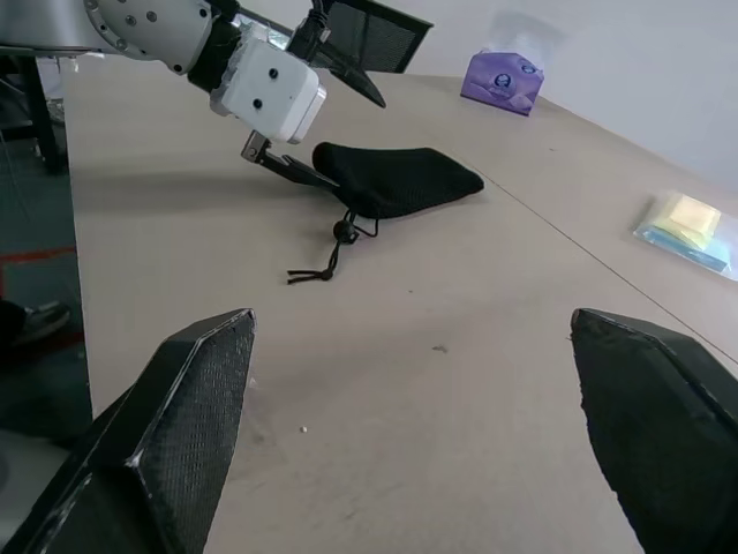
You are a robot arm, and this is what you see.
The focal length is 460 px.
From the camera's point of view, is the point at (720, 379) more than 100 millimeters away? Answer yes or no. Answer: no
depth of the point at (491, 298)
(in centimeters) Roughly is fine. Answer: About 32 centimeters from the camera.
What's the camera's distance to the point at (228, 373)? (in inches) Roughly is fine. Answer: About 3 inches from the camera.
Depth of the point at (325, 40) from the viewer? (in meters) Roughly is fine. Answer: Estimated at 0.30 meters.
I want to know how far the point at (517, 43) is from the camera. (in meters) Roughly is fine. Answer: It's roughly 0.71 meters from the lens.
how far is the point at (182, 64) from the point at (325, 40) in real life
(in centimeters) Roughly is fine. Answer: ~9 centimeters
